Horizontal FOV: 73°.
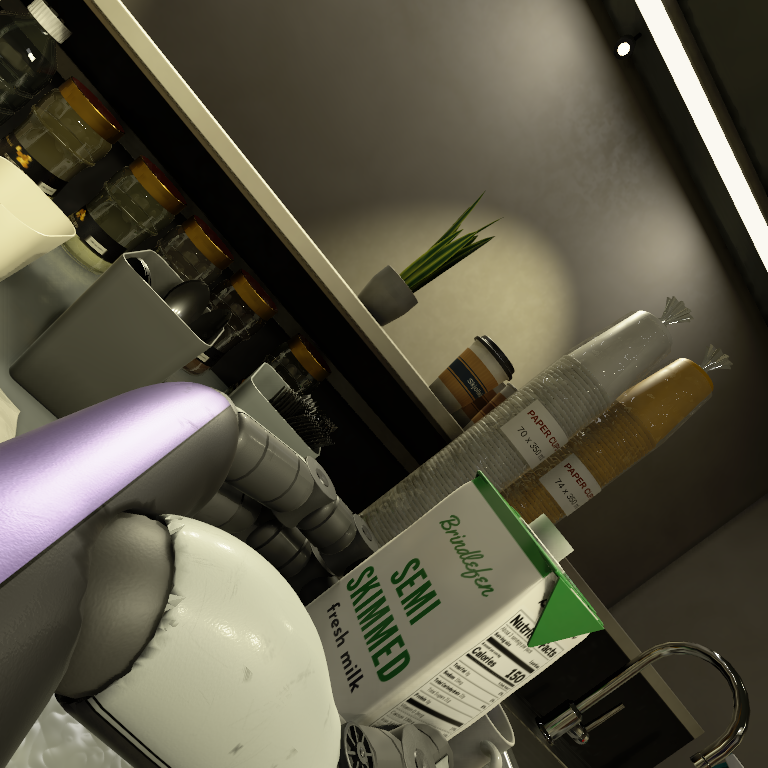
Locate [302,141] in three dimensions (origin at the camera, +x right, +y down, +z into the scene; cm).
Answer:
(-30.7, -91.2, 196.1)

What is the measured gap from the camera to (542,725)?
3.359ft

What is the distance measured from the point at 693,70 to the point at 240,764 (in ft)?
7.520

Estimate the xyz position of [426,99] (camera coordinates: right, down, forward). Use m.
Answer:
(0.161, -1.080, 1.979)

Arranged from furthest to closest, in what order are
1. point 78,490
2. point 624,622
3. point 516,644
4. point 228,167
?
point 624,622 > point 228,167 > point 516,644 > point 78,490

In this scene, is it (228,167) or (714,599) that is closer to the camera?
(228,167)

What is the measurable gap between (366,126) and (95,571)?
6.979 feet

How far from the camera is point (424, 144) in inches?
79.64

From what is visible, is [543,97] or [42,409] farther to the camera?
[543,97]

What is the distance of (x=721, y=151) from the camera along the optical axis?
1909 millimetres

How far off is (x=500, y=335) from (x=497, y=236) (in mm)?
419

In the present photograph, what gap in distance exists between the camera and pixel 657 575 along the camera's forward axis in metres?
2.764

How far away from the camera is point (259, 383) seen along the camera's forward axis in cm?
58.0

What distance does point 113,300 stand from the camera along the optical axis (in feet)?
1.358

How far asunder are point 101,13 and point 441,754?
0.748 metres

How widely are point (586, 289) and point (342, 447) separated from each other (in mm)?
1737

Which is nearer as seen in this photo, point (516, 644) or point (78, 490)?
point (78, 490)

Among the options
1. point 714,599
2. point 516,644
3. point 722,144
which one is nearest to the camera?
point 516,644

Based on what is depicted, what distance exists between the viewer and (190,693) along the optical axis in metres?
0.112

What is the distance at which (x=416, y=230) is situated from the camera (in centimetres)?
210.9

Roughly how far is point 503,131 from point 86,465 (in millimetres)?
2244

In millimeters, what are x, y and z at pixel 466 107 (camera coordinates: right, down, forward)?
(318, -1064, 2006)

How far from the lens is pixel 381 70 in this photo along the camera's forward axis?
193.1 cm
